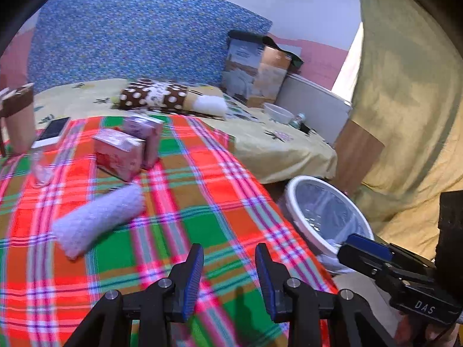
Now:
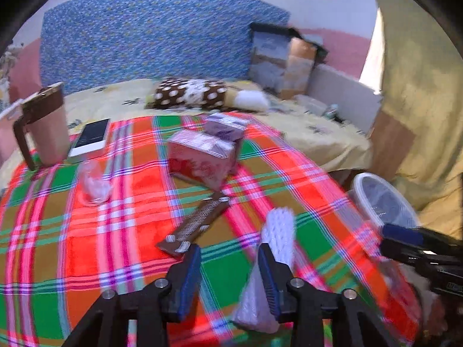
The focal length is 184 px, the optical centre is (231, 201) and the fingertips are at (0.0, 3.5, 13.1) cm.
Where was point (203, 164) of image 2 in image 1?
[115, 157]
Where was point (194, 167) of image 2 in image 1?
[110, 160]
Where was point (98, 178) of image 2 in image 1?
[45, 166]
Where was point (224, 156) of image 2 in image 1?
[127, 151]
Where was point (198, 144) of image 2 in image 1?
[112, 140]
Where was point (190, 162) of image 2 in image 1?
[107, 155]
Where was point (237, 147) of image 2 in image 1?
[147, 143]
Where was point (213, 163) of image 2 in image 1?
[121, 156]
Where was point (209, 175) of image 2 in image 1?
[121, 167]
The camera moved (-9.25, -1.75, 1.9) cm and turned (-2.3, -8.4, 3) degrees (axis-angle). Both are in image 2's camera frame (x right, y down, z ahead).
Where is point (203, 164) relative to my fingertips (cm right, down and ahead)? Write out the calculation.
In image 1: (115, 157)
Lens distortion: too large to triangulate
Depth by eye: about 19.9 cm
Right of the camera: about -3.1 cm
Down from the camera: about -4.2 cm
Offset = (right, down, depth) - fingertips = (-3.1, -4.2, 19.9) - (0.0, 3.5, 13.1) = (-3.1, -7.7, 6.8) cm
Between the fingers? no
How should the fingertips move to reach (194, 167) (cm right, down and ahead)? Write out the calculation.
In image 1: (110, 160)
Lens distortion: too large to triangulate
Depth by eye: about 20.6 cm
Right of the camera: about -4.3 cm
Down from the camera: about -3.9 cm
Offset = (right, down, depth) - fingertips = (-4.3, -3.9, 20.6) - (0.0, 3.5, 13.1) = (-4.3, -7.4, 7.5) cm
Between the fingers? no
